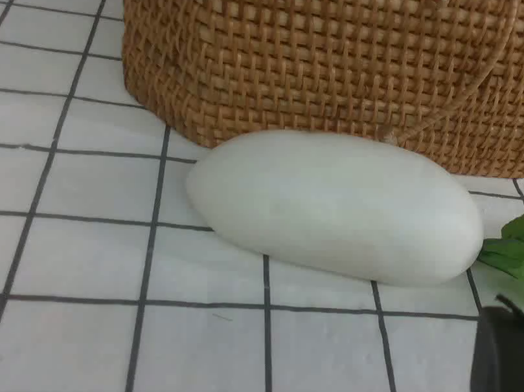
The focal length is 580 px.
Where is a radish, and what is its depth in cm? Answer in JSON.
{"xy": [334, 206], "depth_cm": 22.5}
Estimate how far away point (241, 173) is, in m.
0.232
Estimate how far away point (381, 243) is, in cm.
22.7
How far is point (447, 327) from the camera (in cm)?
24.6
